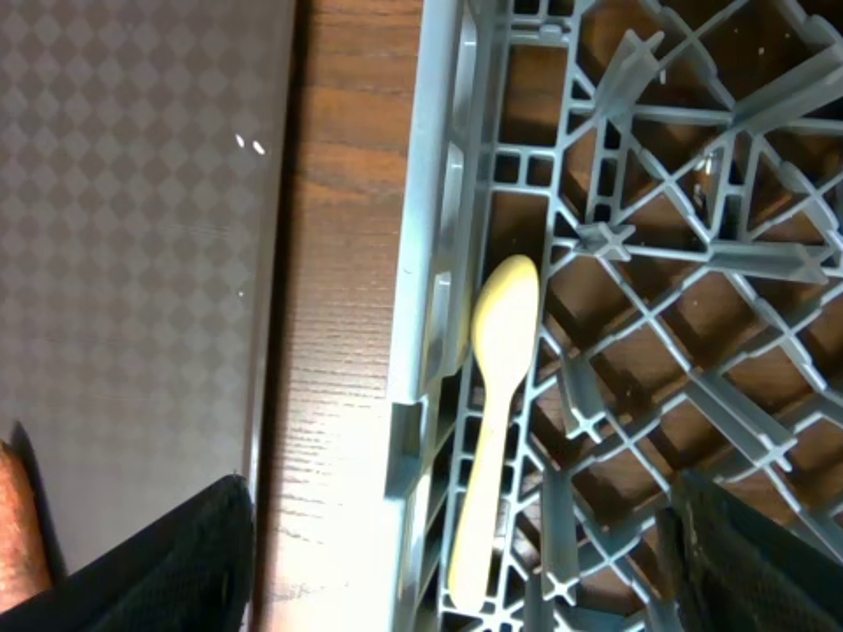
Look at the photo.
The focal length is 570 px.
Between the carrot and the image centre, which has the smaller pixel x-coordinate, the centre or the object?

the object

Is the claim 'the carrot is not on the right side of the photo' correct?

yes

